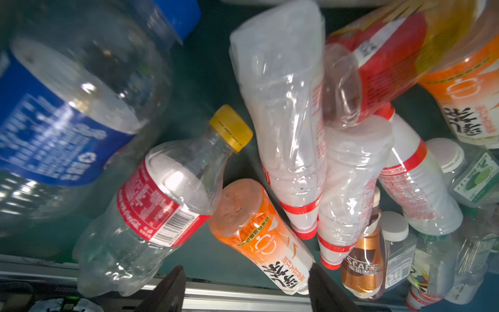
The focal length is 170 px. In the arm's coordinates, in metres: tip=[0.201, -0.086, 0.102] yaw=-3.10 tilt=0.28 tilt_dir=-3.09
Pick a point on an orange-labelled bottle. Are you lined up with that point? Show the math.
Orange-labelled bottle: at (247, 224)
Going straight down, the gripper lands at: (223, 200)
Gap right in the picture ≈ 0.014 m
Gap up in the picture ≈ -0.008 m
Picture right, in the arm's axes = (cos(yaw), sin(yaw)) = (cos(-3.10), sin(-3.10)) = (-0.999, -0.042)
Picture up, in the arm's axes = (-sin(yaw), cos(yaw)) = (0.042, -0.999)
Move = gap right × picture right + gap up × picture up = 0.014 × (-0.999, -0.042) + (-0.008) × (0.042, -0.999) = (-0.014, 0.007) m
Target = tip + move = (0.201, -0.086) + (-0.014, 0.007) = (0.187, -0.079) m
Distance to move = √((-0.014)² + 0.007²) = 0.016 m
Lined up (within 0.02 m)? 0.016 < 0.02, so yes
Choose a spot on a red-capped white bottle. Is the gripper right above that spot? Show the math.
Red-capped white bottle: at (411, 177)
Going straight down, the gripper lands at: (223, 200)
Gap right in the picture ≈ 0.184 m
Gap up in the picture ≈ 0.004 m
Picture right, in the arm's axes = (cos(yaw), sin(yaw)) = (cos(-3.10), sin(-3.10)) = (-0.999, -0.042)
Picture up, in the arm's axes = (-sin(yaw), cos(yaw)) = (0.042, -0.999)
Move = gap right × picture right + gap up × picture up = 0.184 × (-0.999, -0.042) + 0.004 × (0.042, -0.999) = (-0.184, -0.012) m
Target = tip + move = (0.201, -0.086) + (-0.184, -0.012) = (0.017, -0.098) m
Distance to move = √((-0.184)² + (-0.012)²) = 0.184 m
Lined up (within 0.02 m)? 0.184 ≥ 0.02, so no
